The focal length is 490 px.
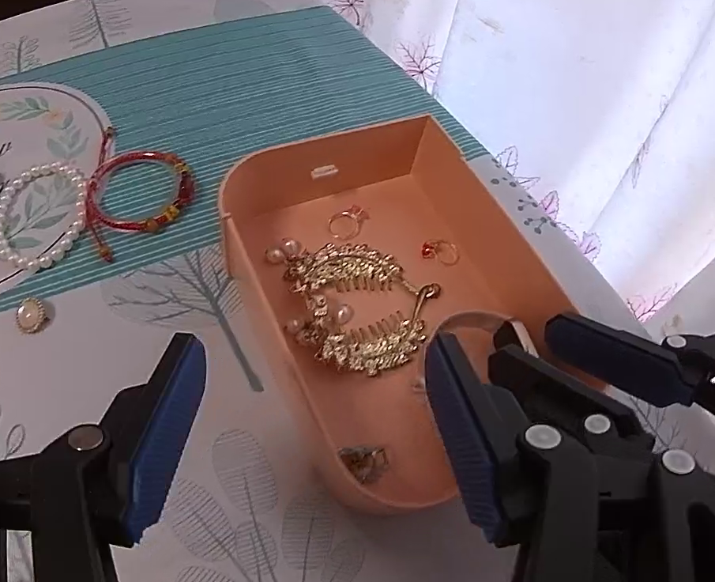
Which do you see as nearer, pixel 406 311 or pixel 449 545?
pixel 449 545

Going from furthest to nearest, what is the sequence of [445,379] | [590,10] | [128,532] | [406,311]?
1. [590,10]
2. [406,311]
3. [445,379]
4. [128,532]

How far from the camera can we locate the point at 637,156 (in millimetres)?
315

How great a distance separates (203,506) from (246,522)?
19 millimetres

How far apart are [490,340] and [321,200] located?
4.82 inches

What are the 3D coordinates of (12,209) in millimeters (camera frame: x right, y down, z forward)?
(-207, -41, 235)

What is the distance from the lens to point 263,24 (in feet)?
1.235

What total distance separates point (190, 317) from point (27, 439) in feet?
0.334

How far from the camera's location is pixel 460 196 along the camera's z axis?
26.1 centimetres

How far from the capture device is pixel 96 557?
2.08 inches

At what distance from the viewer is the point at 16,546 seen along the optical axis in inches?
5.92

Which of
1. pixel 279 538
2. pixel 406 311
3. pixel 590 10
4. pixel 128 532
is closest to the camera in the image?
pixel 128 532

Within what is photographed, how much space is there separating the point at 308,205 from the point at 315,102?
103mm

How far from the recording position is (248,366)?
0.719ft

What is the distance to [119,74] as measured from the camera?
31.3 centimetres

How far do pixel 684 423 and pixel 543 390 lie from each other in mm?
180

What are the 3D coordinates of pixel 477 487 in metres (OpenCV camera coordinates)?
(0.022, 0.037, 0.083)

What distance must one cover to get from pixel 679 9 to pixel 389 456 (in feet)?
1.187

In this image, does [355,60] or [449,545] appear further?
[355,60]

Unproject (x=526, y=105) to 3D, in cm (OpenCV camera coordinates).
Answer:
(16.1, -16.6, 40.8)

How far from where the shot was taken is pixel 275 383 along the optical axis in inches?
8.56

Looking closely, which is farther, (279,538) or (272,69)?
(272,69)

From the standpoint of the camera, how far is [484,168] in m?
0.317
